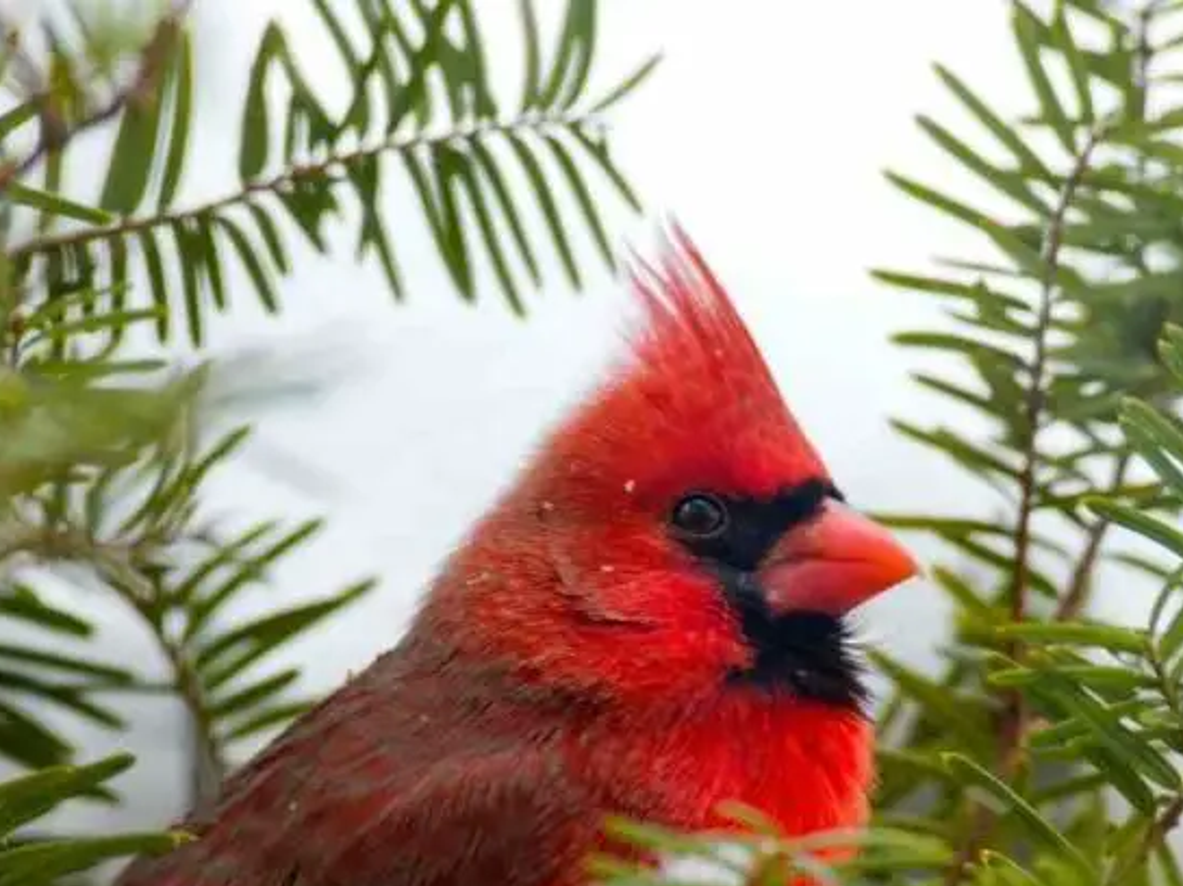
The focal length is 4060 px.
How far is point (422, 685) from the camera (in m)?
0.59
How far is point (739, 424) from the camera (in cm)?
58.5
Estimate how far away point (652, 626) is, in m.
0.58
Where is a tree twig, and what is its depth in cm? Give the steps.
Pixel: (302, 176)
Opposite edges: (9, 252), (593, 114)
Apparent size = sqrt((593 - 9)**2 + (252 - 114)**2) = 600 px
Actual size ~ 7.0 cm
Distance from the camera = focal length * actual size / apparent size = 4060 * 7.0 / 600 = 47.4 cm
